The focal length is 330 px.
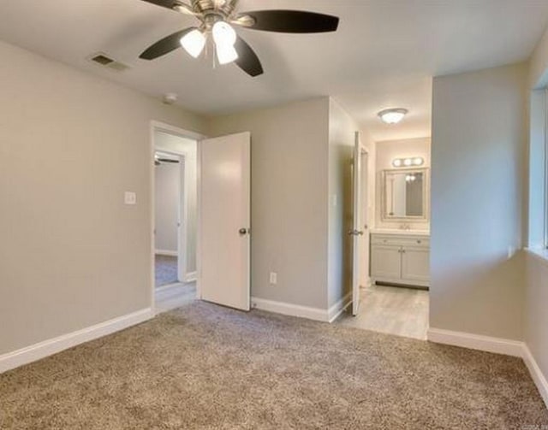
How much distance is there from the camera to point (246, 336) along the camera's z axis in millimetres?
2967

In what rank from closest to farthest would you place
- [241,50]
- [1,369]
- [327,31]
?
[327,31] < [241,50] < [1,369]

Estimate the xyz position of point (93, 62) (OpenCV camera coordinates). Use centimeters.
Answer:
(-142, -120, 263)

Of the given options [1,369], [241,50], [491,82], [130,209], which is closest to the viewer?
[241,50]

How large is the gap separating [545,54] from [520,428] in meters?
2.21

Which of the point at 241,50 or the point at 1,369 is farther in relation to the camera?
the point at 1,369

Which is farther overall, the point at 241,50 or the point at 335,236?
the point at 335,236

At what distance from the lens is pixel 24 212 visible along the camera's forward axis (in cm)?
243

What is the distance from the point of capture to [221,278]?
391 cm

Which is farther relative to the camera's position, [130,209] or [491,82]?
[130,209]

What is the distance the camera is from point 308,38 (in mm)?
2211

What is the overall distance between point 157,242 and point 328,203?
5.90 meters

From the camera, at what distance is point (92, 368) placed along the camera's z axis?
93.7 inches

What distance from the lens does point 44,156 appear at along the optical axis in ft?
8.34

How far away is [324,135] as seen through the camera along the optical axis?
338 centimetres

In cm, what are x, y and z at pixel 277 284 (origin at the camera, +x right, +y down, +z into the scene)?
(4, 76, 368)

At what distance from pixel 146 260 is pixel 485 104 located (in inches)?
133

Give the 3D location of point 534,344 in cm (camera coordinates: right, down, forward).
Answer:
(180, 89, 231)

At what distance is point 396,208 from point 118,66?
14.3 ft

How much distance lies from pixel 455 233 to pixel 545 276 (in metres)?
0.77

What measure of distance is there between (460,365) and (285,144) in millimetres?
2520

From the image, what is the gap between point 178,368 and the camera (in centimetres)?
240

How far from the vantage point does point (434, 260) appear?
9.49 ft
